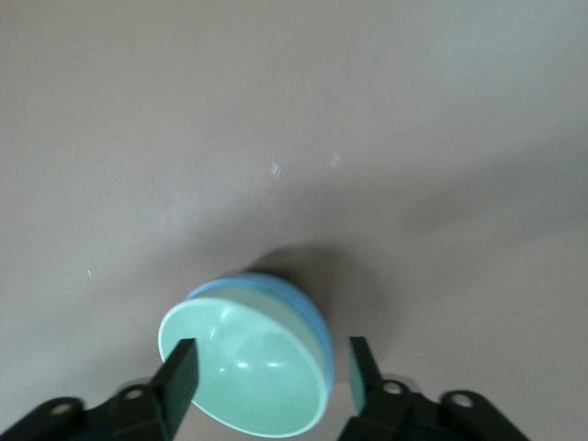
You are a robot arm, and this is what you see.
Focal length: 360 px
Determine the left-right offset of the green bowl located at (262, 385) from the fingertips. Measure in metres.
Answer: 0.015 to the left
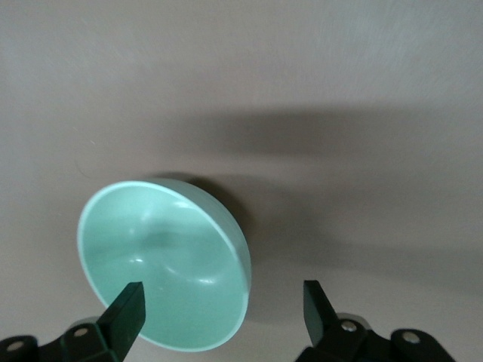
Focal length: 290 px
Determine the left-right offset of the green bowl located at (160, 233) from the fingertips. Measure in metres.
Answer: 0.059 to the left
